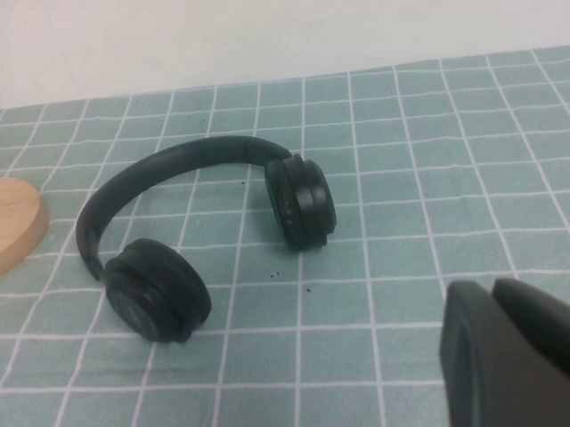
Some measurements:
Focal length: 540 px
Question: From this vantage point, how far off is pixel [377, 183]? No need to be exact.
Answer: 458 mm.

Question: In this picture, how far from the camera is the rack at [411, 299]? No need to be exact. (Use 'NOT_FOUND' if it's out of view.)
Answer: NOT_FOUND

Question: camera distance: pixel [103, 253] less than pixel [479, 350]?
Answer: No.

